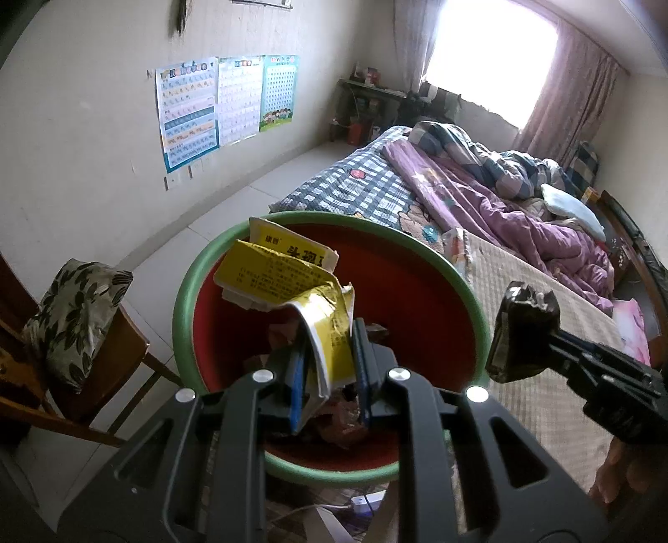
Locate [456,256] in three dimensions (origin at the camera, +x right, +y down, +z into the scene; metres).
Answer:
(0.179, -0.008, 0.339)

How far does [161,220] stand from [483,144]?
2.986 m

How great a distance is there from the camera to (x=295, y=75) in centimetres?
158.1

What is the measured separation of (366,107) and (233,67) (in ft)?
5.698

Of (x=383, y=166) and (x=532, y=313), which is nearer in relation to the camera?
(x=532, y=313)

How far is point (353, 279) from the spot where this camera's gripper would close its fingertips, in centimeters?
16.0

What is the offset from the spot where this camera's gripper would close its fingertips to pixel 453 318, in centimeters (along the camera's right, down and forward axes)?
(11.2, 1.8, 8.6)

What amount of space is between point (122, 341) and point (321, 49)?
2.342 meters

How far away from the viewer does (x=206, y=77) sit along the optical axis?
3.189ft

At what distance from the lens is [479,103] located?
1.989 m

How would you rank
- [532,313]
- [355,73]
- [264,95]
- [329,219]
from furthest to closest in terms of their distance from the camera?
[355,73], [264,95], [329,219], [532,313]

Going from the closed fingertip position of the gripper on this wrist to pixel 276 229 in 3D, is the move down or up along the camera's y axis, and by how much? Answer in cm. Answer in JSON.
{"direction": "up", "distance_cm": 5.4}

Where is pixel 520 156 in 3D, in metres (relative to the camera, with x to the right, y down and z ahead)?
(1.295, -0.723, 1.305)

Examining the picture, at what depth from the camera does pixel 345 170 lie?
113.2 cm

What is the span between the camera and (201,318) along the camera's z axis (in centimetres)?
16.9

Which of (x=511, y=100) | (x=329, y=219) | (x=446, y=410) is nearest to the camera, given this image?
(x=446, y=410)

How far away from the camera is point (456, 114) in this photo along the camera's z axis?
2142 mm

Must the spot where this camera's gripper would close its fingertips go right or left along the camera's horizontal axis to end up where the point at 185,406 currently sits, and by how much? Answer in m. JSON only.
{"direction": "left", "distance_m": 0.043}

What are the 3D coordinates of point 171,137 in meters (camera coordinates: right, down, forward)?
(-0.817, -0.635, 1.006)

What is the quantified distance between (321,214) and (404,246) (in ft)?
0.295

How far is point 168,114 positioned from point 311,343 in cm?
136.0

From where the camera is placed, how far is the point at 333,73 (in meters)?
1.986

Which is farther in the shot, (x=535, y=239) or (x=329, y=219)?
(x=535, y=239)

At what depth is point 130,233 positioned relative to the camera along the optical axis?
3.382ft

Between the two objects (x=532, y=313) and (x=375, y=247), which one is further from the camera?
(x=375, y=247)

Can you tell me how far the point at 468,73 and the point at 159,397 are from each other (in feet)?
11.174

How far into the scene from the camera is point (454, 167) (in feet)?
4.384
